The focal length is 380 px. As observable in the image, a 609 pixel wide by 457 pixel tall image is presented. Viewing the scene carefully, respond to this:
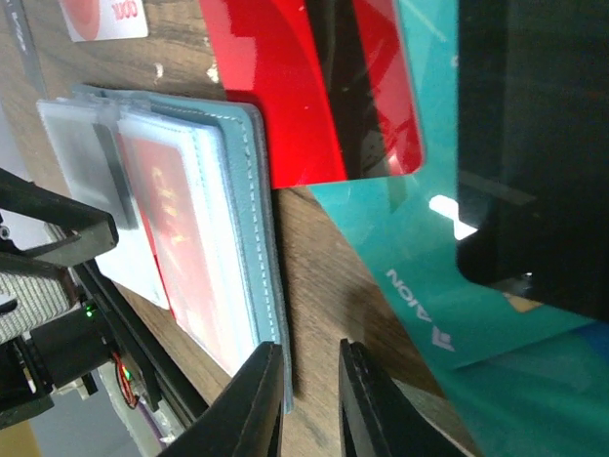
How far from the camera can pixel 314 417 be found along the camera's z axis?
0.429 feet

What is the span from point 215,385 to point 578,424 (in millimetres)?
184

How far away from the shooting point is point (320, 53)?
6.9 centimetres

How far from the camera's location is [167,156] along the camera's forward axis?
0.112m

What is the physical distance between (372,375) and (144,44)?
0.397 ft

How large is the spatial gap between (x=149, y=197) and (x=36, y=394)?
0.300 m

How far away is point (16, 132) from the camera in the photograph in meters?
0.443

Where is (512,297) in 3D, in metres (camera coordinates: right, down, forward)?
(0.032, 0.011, 0.058)

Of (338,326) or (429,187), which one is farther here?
(338,326)

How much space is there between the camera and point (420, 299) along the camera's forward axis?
0.237ft

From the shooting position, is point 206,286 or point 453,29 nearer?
point 453,29

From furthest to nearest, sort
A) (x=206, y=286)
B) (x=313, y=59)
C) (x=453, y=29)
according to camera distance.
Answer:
(x=206, y=286), (x=313, y=59), (x=453, y=29)

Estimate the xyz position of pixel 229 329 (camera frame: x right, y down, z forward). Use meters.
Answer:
(-0.026, 0.035, 0.131)

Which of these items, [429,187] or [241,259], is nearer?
[429,187]

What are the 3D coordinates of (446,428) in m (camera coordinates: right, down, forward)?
(0.032, 0.044, 0.084)

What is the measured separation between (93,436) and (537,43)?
3.964m

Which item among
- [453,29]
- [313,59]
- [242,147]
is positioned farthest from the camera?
[242,147]

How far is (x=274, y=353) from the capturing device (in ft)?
0.286

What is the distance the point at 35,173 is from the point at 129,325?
0.242 metres

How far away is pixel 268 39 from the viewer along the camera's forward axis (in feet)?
0.256

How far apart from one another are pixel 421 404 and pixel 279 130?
7.1cm

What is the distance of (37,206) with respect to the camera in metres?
0.144

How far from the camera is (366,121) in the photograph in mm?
67
